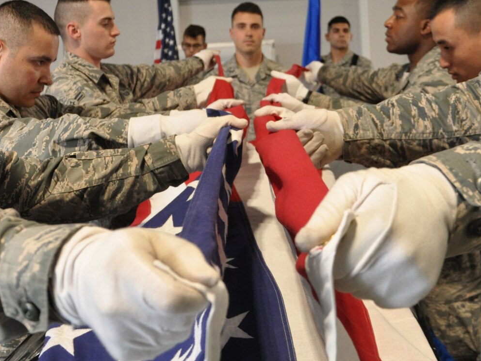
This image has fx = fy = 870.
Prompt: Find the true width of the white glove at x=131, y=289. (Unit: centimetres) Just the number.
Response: 10.8

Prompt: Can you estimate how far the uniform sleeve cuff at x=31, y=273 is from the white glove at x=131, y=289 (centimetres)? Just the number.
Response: 10.6

